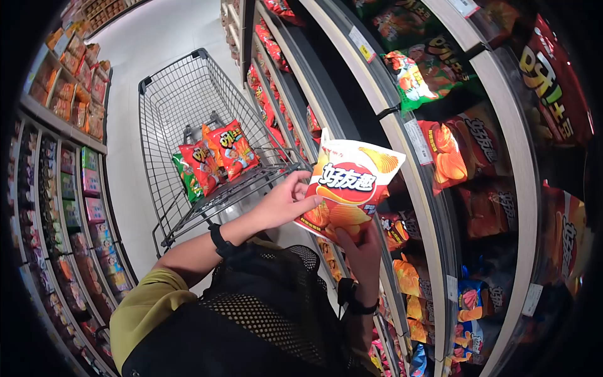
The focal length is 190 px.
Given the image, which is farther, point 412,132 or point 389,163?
point 412,132

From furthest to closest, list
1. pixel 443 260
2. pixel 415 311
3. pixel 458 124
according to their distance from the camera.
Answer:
1. pixel 415 311
2. pixel 443 260
3. pixel 458 124

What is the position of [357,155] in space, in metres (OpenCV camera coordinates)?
(0.094, -0.048, 0.324)

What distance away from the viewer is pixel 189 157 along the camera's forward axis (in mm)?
662

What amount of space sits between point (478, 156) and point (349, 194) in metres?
0.285

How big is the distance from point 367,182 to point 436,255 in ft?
0.866

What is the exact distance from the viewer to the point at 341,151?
32.7cm

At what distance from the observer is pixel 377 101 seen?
0.362 meters

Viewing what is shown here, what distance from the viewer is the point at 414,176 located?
0.354 meters

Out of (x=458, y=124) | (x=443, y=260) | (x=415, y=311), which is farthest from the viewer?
(x=415, y=311)

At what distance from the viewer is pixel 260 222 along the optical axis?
32.7cm

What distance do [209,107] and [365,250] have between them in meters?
0.996

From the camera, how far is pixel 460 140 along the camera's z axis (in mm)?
284

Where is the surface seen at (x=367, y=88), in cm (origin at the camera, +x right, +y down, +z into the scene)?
(14.0, -20.7, 37.0)

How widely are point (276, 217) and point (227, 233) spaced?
9.2cm

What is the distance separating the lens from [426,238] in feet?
1.192

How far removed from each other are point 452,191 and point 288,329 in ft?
1.534

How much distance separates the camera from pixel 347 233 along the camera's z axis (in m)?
0.353

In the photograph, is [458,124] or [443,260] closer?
[458,124]

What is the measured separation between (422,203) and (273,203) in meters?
0.304

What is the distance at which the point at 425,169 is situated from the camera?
356 millimetres

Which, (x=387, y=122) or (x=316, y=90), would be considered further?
(x=316, y=90)

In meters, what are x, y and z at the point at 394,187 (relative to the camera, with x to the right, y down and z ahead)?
(0.310, 0.016, 0.609)
